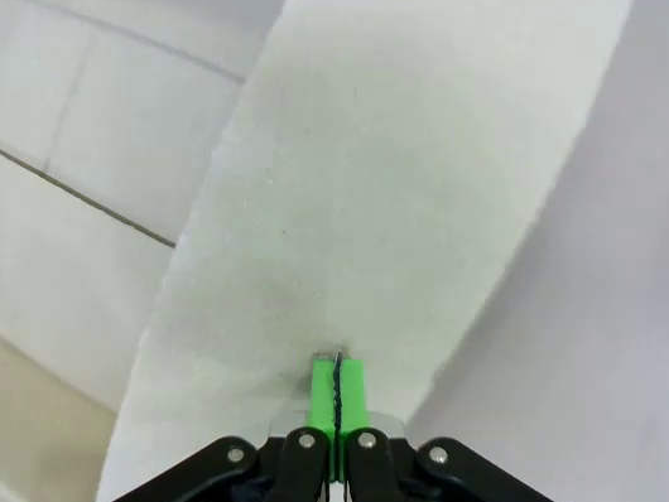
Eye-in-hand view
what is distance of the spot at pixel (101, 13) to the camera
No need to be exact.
21 centimeters
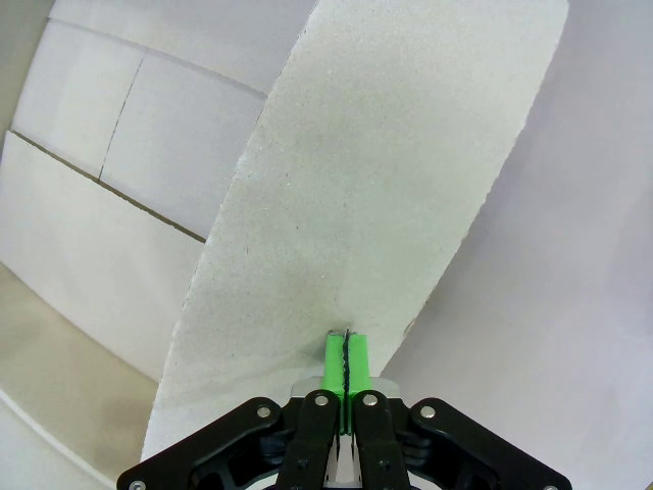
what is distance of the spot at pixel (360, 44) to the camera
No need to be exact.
11 centimeters
